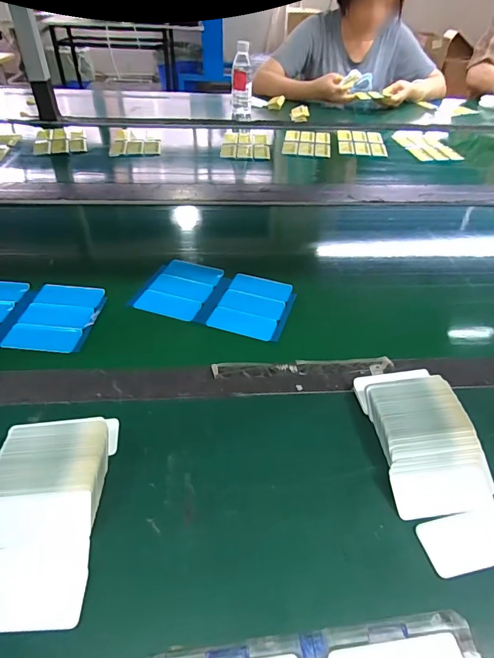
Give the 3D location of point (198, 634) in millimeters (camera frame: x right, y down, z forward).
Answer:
(-32, 206, 271)

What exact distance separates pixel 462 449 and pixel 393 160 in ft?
2.779

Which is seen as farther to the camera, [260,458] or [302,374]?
[302,374]

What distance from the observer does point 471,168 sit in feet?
6.114

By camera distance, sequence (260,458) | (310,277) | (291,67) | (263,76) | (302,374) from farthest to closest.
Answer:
(291,67) → (263,76) → (310,277) → (302,374) → (260,458)

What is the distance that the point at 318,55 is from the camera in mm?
1501

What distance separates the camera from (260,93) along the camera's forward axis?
56.39 inches

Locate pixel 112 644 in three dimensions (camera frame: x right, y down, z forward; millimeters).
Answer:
(-88, 206, 262)

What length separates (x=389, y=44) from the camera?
1.484 meters

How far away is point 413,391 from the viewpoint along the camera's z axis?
0.389 metres

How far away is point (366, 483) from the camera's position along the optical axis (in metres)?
0.345

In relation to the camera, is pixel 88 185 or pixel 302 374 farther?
pixel 88 185

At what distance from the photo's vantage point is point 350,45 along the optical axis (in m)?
1.469

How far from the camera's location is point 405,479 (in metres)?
0.337

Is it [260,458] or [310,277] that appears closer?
[260,458]

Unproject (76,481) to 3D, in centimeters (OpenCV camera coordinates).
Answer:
(-13.3, 11.9, 31.3)

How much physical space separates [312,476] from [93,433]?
0.191 meters

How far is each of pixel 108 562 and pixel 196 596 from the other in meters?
0.068

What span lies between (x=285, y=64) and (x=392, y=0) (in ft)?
1.314

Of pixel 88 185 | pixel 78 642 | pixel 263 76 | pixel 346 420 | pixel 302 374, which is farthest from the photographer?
pixel 263 76

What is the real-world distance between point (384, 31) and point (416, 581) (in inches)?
68.69

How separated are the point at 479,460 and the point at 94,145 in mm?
1064

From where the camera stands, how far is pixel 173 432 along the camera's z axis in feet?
1.217
